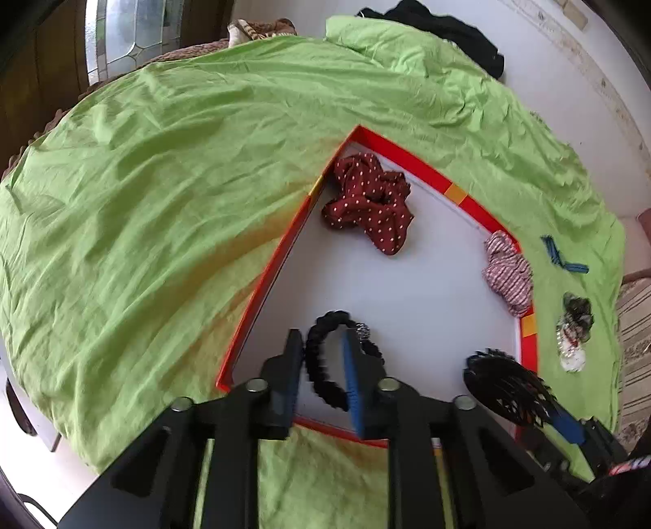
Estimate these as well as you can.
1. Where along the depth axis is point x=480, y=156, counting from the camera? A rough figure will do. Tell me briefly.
Roughly 0.41 meters from the viewpoint.
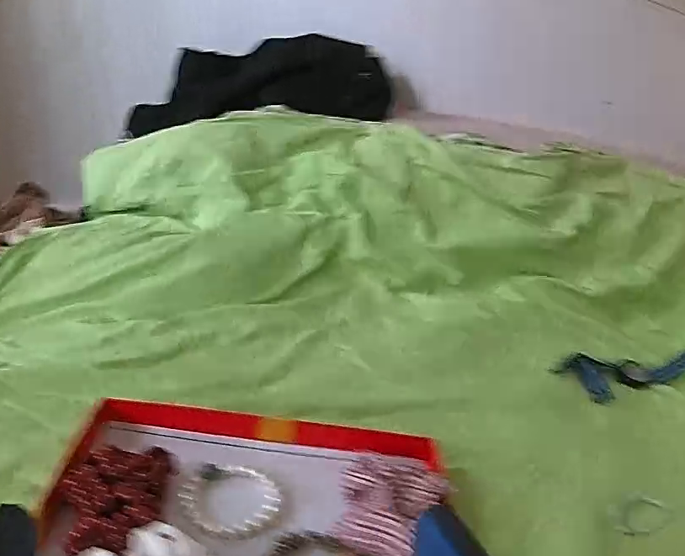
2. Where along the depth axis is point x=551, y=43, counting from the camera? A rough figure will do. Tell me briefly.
Roughly 0.80 meters from the viewpoint.
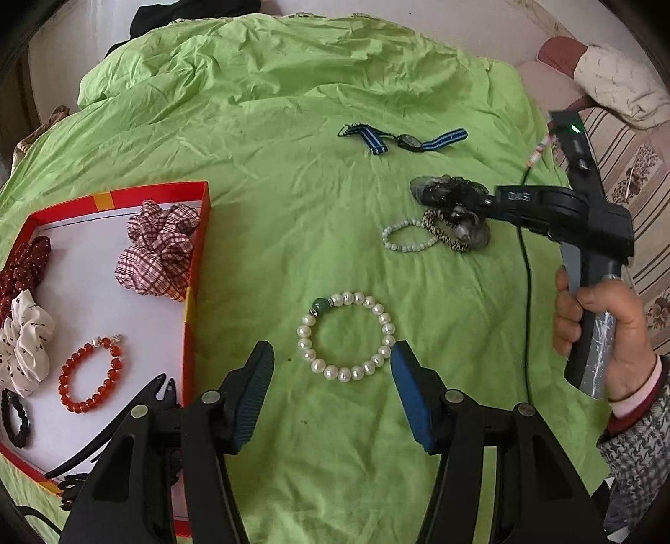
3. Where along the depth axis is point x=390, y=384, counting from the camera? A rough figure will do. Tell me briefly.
Roughly 0.16 meters from the viewpoint.
